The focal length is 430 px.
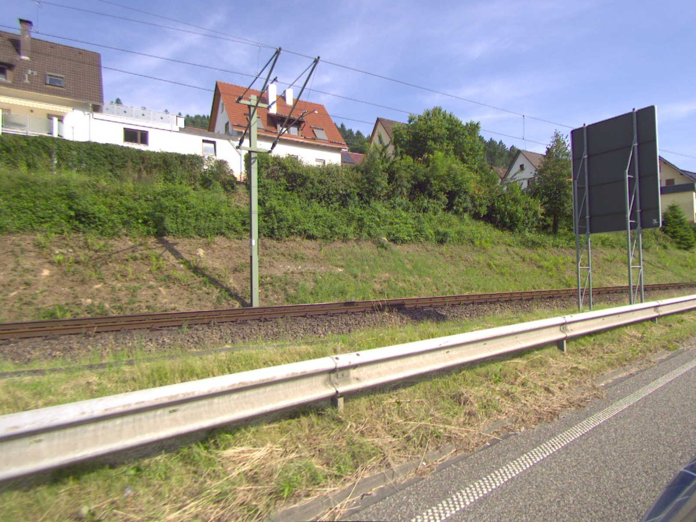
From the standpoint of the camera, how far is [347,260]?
20962mm

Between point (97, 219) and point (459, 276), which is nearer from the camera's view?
point (97, 219)

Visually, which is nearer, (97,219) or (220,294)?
(220,294)

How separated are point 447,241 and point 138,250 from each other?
56.8ft

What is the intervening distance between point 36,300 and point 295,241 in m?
10.8

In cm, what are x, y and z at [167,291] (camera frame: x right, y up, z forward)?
(-655, -106, 1571)

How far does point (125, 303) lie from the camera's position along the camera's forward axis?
14398 millimetres

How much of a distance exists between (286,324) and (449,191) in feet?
72.0

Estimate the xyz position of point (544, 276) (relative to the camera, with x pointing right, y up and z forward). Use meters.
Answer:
(12.10, -0.90, 26.52)

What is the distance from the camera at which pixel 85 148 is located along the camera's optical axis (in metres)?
20.2

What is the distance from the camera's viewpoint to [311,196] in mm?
24155

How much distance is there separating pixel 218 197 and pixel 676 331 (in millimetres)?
19322

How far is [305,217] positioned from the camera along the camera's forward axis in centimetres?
2251

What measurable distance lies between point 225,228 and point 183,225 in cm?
193

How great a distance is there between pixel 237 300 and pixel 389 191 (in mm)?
14252

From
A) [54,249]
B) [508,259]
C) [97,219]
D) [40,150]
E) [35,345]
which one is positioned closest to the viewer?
[35,345]

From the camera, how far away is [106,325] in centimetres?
934

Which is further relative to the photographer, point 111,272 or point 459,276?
point 459,276

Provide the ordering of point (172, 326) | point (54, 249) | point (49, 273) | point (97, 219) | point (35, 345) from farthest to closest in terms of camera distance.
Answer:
point (97, 219), point (54, 249), point (49, 273), point (172, 326), point (35, 345)

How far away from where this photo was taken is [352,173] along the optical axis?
25.6 meters

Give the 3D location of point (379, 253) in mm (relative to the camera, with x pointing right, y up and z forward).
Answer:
(1630, 380, 22634)

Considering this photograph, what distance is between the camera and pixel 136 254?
1692 centimetres

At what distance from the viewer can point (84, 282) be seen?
14985 millimetres
